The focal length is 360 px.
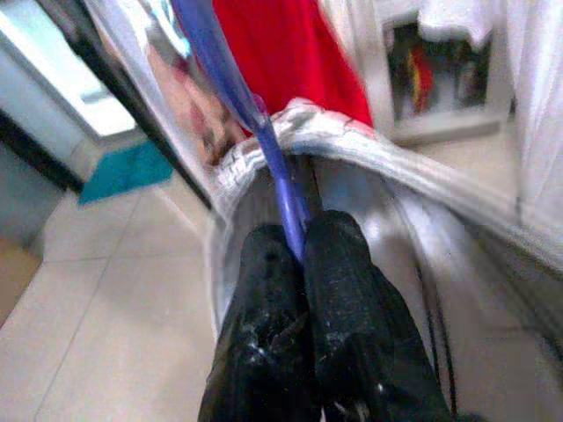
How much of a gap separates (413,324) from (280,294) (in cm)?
2.4

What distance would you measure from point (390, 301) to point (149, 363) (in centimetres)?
89.7

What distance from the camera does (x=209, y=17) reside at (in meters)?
0.067

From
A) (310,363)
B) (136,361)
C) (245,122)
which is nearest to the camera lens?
(310,363)

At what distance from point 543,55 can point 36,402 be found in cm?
114.3

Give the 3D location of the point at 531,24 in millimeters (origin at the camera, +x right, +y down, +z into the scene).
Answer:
(301, -220, 429)

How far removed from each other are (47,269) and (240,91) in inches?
46.47

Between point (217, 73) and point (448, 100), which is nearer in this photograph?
point (217, 73)

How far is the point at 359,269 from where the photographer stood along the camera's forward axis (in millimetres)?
66

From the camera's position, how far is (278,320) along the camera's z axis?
61 millimetres

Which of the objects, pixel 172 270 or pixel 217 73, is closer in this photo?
pixel 217 73

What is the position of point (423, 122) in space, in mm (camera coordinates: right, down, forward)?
(363, -216, 910)

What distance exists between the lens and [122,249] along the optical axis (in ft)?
3.408

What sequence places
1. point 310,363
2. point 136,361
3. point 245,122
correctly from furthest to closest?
1. point 136,361
2. point 245,122
3. point 310,363

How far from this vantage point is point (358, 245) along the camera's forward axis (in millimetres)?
74

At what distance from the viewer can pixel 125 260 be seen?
1.011 metres

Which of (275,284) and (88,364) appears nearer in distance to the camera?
(275,284)

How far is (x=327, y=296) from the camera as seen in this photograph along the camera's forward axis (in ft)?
0.204

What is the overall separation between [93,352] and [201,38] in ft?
3.225

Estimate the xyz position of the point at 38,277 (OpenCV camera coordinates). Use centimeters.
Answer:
(-69.6, 20.2, 101.4)

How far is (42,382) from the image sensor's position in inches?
32.83

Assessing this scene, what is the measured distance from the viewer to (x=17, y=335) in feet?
2.987

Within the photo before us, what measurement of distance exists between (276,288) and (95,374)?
3.131 feet
